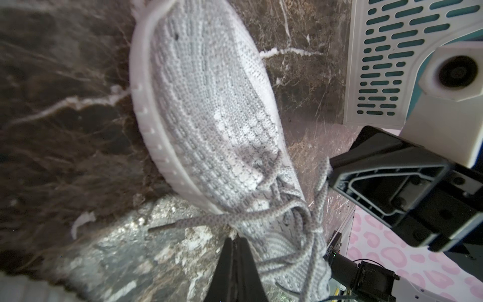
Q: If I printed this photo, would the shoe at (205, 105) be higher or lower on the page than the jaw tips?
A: higher
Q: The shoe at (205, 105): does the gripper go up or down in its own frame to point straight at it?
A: up
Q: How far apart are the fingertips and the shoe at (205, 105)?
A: 7.4 centimeters
